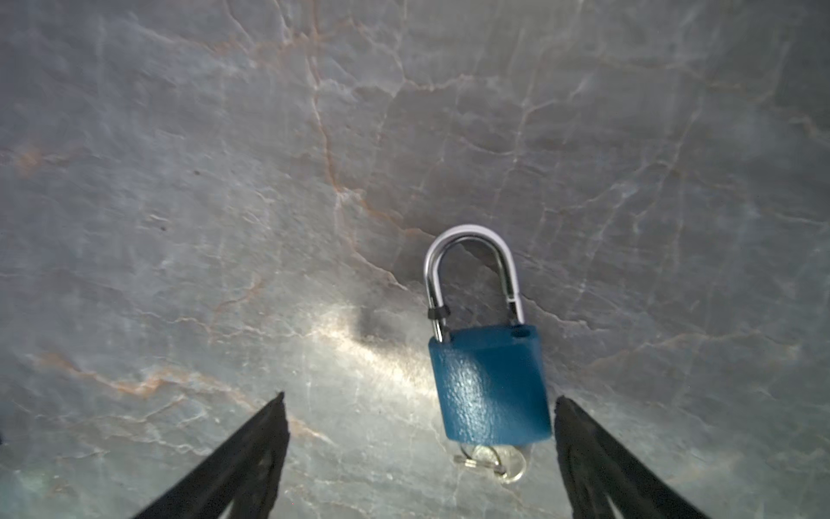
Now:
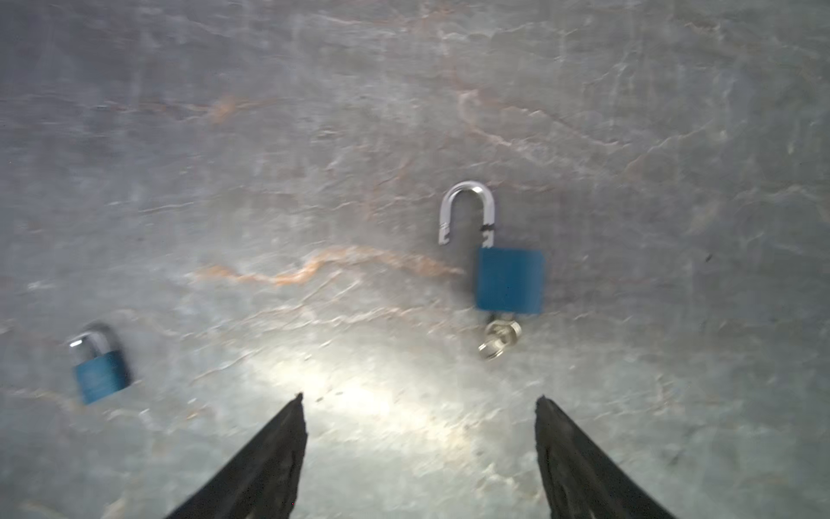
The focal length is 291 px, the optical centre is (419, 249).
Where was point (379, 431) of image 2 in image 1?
out of view
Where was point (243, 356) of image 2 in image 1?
[95, 452]
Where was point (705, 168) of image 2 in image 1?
[735, 399]
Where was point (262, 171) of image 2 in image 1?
[85, 253]
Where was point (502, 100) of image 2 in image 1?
[401, 215]
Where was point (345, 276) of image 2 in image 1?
[189, 404]
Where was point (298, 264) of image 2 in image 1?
[138, 376]
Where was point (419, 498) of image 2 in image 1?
out of view
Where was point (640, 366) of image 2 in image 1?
out of view
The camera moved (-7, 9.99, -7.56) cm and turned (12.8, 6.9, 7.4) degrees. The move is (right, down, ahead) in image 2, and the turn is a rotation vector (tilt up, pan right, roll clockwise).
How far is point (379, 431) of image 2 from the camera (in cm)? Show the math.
Same point in image 1: out of view, so can't triangulate
Depth by eye ≈ 18.3 cm
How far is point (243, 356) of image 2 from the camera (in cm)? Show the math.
Same point in image 1: (95, 452)
Lens distortion: small, but non-square pixels can throw off triangulation
Depth by eye ≈ 18.9 cm
